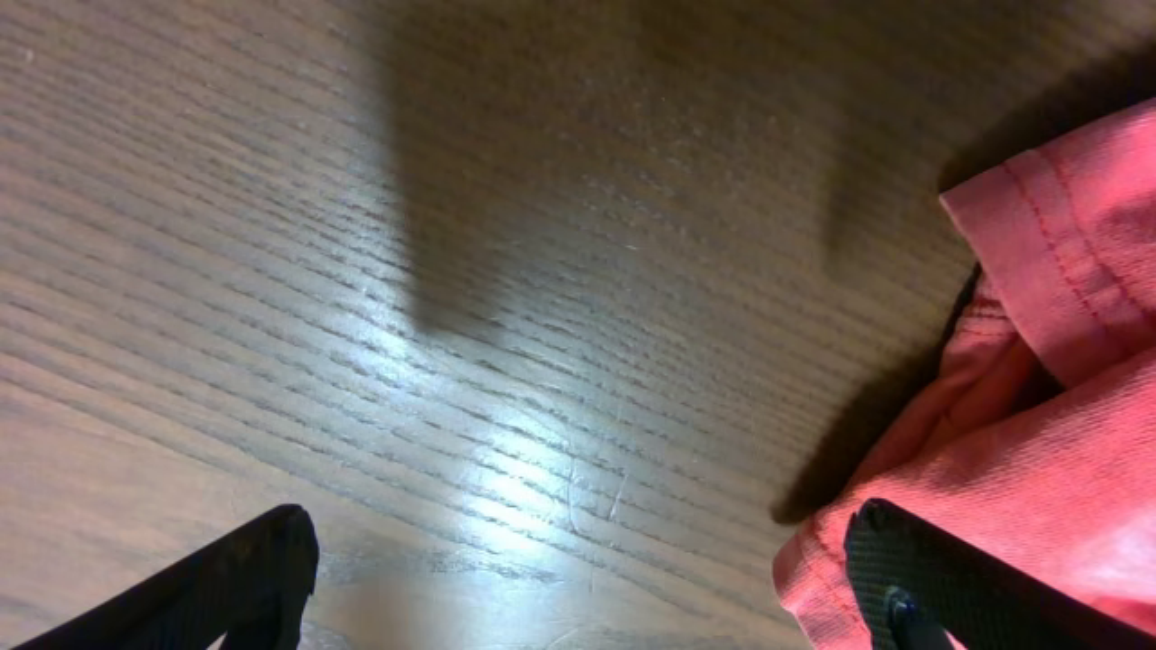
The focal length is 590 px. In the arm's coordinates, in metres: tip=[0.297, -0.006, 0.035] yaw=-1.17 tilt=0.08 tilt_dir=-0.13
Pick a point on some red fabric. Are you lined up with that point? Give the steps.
Red fabric: at (1021, 472)
Where the gripper would land: (572, 391)
Gap right in the image ≈ 0.088 m
Gap up in the image ≈ -0.003 m
Image right, in the arm's axes = (cos(yaw), sin(yaw)) = (cos(-1.17), sin(-1.17)) = (0.390, -0.921)
Image up, in the arm's axes = (-sin(yaw), cos(yaw)) = (0.921, 0.390)
Move = gap right × image right + gap up × image up = 0.088 × (0.390, -0.921) + (-0.003) × (0.921, 0.390) = (0.032, -0.082) m
Target = tip + move = (0.297, -0.006) + (0.032, -0.082) = (0.329, -0.088) m
Distance to move = √(0.032² + (-0.082)²) = 0.088 m
Lined up (within 0.02 m)? 0.088 ≥ 0.02, so no
